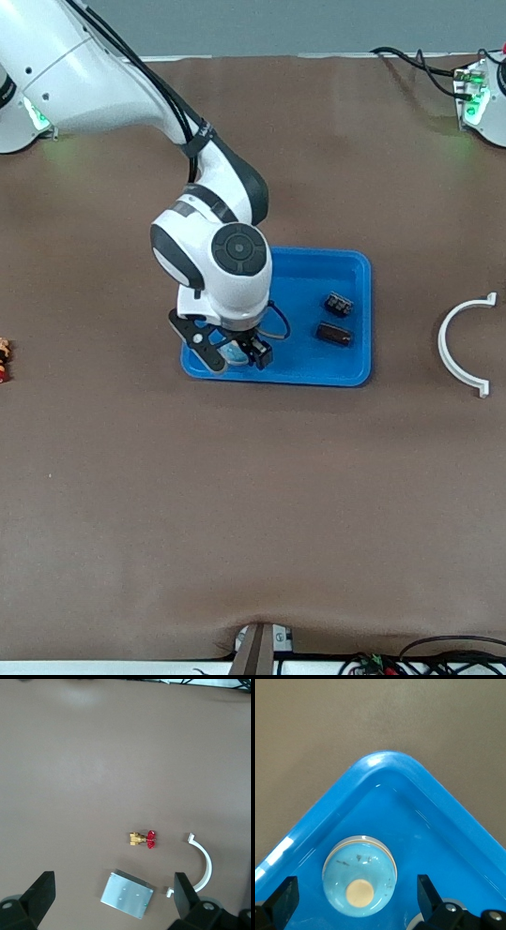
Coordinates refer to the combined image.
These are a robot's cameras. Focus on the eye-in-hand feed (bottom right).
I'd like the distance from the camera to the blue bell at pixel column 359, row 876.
14.9 centimetres
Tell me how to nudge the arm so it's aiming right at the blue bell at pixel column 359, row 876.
right by 0.2 centimetres / up by 0.9 centimetres
